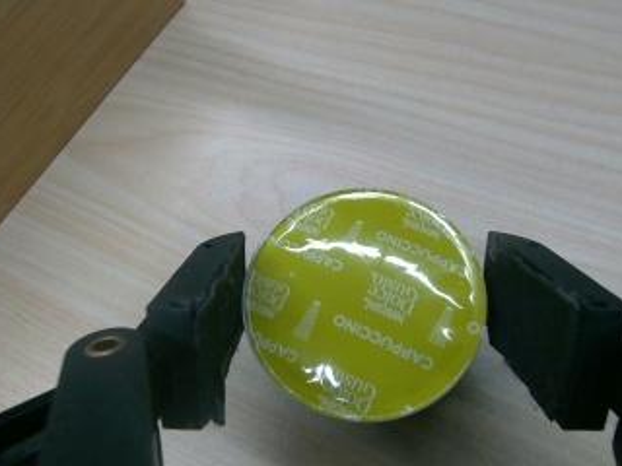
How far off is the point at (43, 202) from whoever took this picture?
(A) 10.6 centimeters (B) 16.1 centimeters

(B) 16.1 centimeters

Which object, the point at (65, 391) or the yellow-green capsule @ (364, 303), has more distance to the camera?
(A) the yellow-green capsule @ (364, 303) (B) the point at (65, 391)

(A) the yellow-green capsule @ (364, 303)

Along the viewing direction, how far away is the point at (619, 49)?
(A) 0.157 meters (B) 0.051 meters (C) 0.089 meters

(A) 0.157 meters

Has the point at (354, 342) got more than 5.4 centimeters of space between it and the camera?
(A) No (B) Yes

(B) Yes

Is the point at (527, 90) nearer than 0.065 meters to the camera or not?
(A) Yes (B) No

(B) No

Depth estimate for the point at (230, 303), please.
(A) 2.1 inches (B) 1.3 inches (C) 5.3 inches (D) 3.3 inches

(D) 3.3 inches

